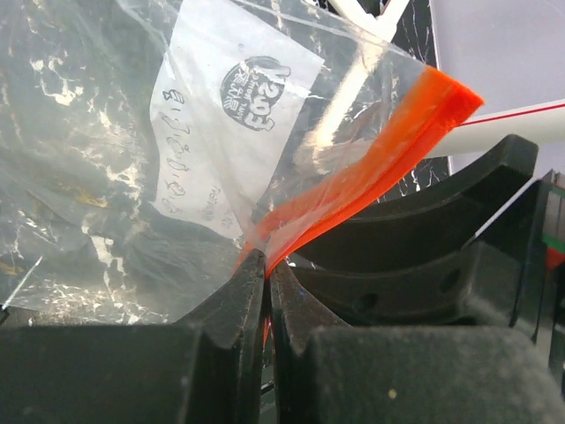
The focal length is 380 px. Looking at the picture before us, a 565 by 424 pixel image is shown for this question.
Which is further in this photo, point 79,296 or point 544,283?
point 79,296

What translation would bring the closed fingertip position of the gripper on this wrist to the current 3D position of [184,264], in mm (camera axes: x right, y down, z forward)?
(-91, 33, 228)

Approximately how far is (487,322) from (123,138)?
1.092ft

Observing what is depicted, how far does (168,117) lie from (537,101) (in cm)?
51.2

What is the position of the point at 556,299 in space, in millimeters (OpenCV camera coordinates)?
(70, 22, 99)

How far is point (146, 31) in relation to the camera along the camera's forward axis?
35.5cm

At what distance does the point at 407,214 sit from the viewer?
15.4 centimetres

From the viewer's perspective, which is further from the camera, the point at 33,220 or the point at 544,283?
the point at 33,220

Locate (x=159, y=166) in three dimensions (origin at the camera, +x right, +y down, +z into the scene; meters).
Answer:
(-0.119, -0.044, 0.365)

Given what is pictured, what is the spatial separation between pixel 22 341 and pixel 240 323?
0.051 meters

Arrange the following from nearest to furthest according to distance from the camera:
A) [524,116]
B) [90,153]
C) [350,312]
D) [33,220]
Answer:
[350,312] → [524,116] → [33,220] → [90,153]

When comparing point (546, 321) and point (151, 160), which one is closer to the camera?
point (546, 321)

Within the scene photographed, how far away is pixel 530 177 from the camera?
0.123 meters

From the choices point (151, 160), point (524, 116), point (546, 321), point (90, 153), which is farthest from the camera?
point (151, 160)

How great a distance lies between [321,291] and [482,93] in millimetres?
596

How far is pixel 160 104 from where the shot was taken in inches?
14.31

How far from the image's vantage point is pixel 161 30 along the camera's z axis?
361 millimetres

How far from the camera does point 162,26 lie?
1.187ft

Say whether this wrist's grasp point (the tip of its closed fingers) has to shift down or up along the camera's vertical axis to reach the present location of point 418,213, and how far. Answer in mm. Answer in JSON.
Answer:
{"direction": "up", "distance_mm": 19}

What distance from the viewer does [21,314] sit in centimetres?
29.9

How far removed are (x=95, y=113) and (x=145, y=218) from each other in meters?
0.103

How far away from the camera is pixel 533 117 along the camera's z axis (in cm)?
23.5

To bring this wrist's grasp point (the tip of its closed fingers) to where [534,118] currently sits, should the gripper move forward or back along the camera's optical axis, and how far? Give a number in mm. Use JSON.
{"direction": "forward", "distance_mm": 86}

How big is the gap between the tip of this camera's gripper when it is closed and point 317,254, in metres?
0.052

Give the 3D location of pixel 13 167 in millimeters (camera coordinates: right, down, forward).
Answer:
(-215, -36, 296)

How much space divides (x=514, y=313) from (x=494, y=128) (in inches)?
7.89

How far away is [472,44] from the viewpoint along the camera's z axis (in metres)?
0.606
